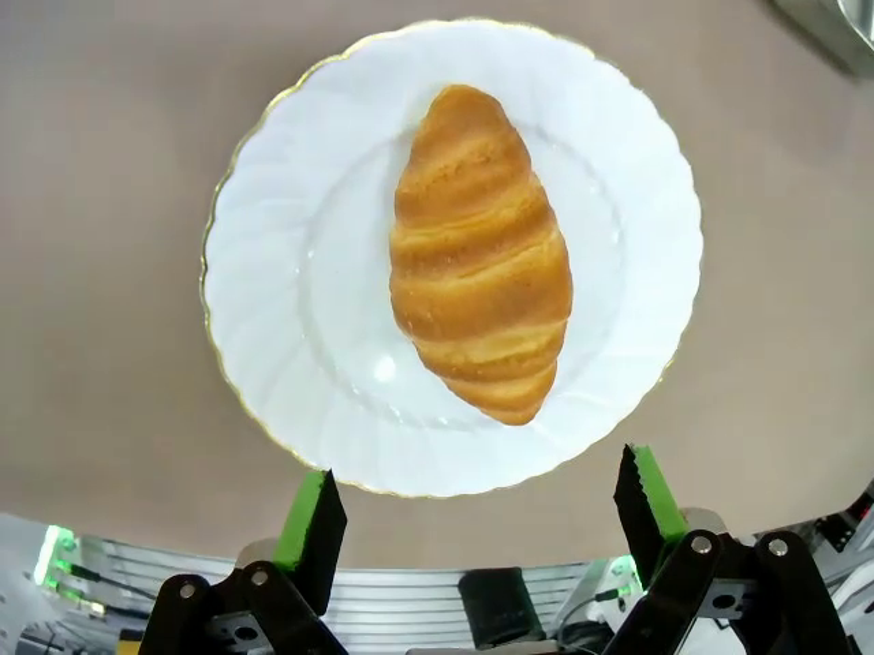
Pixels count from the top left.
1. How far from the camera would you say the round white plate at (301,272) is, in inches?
7.5 inches
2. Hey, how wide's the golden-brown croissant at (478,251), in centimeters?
6.4 centimeters
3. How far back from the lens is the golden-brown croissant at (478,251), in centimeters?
16.5 centimeters
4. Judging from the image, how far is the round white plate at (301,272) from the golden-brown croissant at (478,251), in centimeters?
7.2 centimeters
